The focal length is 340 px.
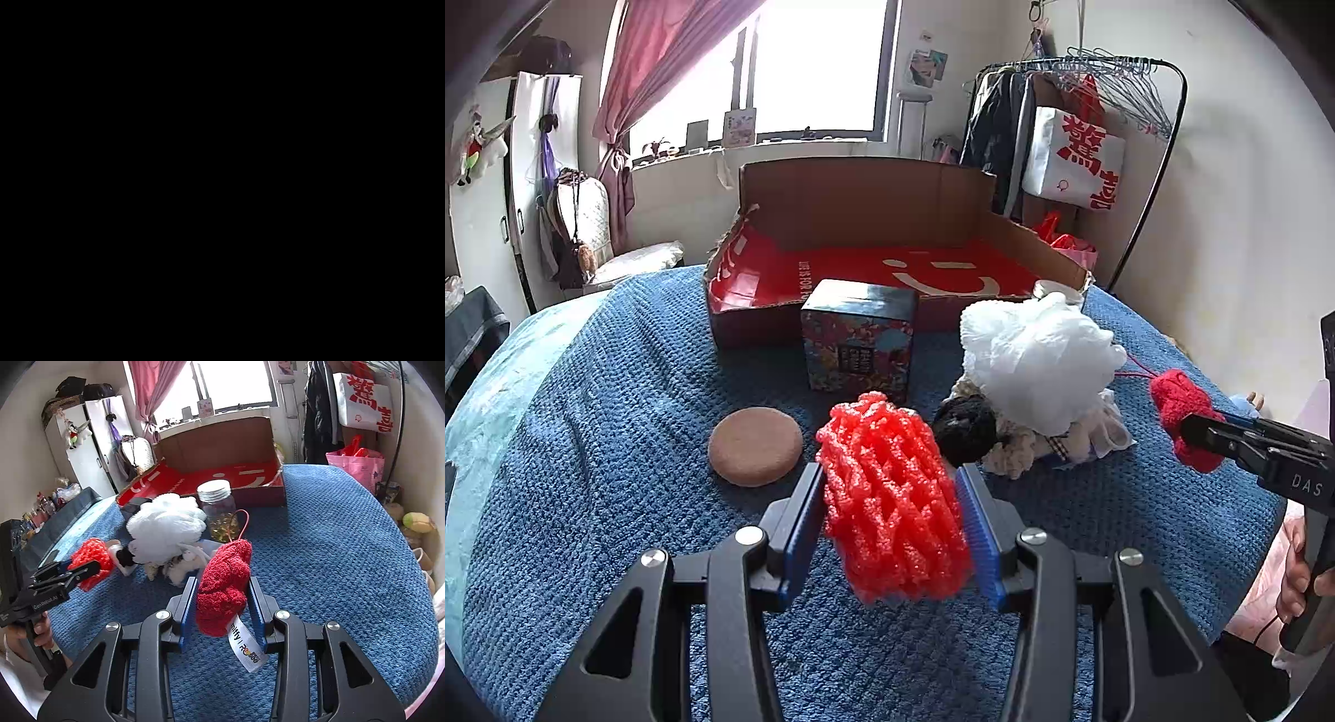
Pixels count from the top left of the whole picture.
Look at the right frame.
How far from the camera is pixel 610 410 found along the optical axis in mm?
189

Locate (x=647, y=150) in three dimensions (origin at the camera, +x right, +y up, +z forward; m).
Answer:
(-1.424, 1.376, 1.249)

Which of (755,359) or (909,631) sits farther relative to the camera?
(755,359)

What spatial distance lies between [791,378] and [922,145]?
1.864 m

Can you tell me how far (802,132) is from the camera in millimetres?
1465

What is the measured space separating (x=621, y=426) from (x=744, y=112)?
2.005m

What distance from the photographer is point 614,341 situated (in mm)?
247

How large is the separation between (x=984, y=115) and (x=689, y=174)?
1.548m

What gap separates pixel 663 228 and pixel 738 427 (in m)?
2.042

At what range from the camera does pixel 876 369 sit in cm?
21.6

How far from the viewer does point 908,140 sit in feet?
4.979

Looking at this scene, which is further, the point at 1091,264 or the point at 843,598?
the point at 1091,264

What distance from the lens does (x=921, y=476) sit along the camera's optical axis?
10.4 cm

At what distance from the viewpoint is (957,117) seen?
1438 millimetres

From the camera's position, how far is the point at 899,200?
450 millimetres

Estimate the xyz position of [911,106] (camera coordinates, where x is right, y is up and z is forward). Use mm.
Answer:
(111, 1520, 1391)

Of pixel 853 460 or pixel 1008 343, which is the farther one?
pixel 1008 343
